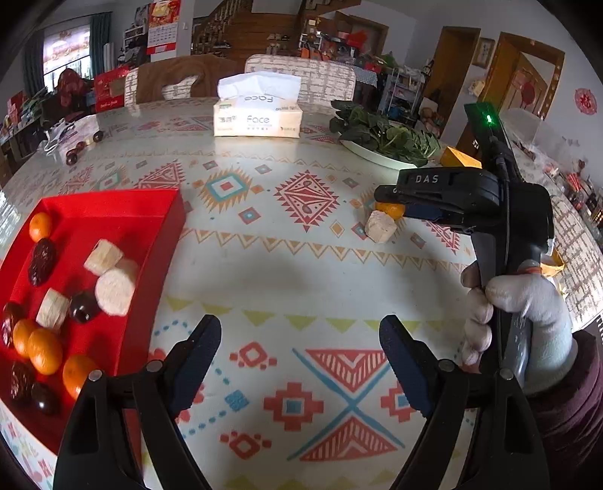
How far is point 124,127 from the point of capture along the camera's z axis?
349 millimetres

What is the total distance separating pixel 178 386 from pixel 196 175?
253 mm

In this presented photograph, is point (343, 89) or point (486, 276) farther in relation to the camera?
point (343, 89)

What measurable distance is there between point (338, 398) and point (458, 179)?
166 millimetres

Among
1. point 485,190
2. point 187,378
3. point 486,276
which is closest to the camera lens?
point 187,378

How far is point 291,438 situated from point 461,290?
0.217m

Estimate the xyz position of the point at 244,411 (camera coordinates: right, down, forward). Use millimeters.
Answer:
(-35, 97, 117)

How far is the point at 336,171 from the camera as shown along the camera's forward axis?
0.993 feet

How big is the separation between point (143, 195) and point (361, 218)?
8.86 inches

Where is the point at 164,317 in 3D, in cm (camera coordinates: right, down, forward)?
(-10.0, 4.6, 14.4)

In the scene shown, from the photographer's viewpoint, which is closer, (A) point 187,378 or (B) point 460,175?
(A) point 187,378

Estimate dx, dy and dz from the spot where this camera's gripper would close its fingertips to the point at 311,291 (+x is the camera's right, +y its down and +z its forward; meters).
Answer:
(0.009, -0.005, 0.049)

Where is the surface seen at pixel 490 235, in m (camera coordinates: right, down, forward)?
(0.140, -0.014, 0.128)

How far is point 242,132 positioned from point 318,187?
0.551ft

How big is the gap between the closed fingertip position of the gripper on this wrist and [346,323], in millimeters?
53

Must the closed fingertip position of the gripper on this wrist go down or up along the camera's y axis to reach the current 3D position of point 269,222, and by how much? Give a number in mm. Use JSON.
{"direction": "up", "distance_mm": 65}

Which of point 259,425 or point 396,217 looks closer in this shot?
point 259,425

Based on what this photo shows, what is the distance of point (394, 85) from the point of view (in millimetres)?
2790

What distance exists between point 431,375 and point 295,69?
909mm

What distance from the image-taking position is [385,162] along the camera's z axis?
33.0cm

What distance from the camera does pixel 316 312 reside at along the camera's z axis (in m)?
0.169

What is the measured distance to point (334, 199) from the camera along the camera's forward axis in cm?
25.9

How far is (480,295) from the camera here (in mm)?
129

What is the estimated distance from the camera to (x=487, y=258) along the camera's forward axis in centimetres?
12.9

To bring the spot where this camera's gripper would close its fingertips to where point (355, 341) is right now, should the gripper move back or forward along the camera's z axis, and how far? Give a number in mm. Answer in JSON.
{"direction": "forward", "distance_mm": 28}

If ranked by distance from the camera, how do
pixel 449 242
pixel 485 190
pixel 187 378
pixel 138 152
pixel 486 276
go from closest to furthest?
pixel 187 378 < pixel 485 190 < pixel 486 276 < pixel 449 242 < pixel 138 152

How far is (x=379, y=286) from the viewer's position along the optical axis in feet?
0.632
